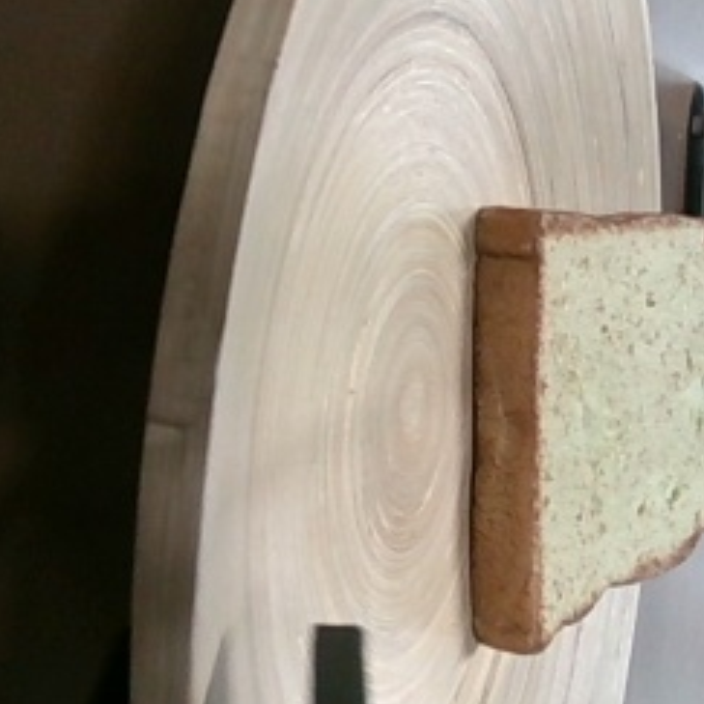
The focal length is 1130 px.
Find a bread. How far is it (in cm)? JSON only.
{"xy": [606, 314], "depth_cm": 31.1}
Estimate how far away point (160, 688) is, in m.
0.112
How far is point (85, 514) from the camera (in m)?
0.167
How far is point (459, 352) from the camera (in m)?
0.279
